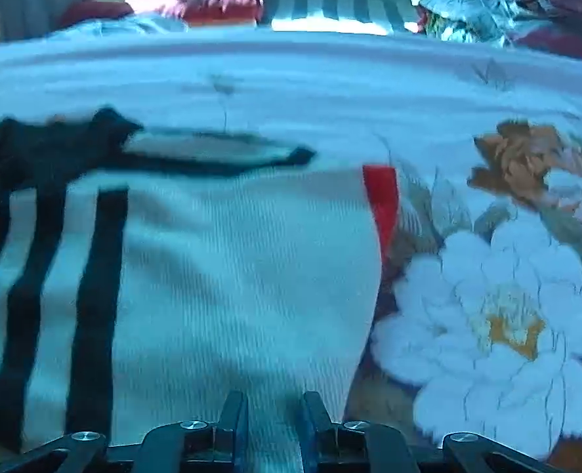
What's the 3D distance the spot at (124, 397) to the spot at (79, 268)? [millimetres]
78 mm
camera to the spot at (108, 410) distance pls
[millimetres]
164 mm
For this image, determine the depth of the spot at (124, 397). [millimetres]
169 mm
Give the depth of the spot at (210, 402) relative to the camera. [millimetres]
167 mm
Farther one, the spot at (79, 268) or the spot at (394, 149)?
the spot at (394, 149)
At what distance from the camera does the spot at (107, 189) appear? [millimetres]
257 mm
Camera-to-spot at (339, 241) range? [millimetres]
224 mm
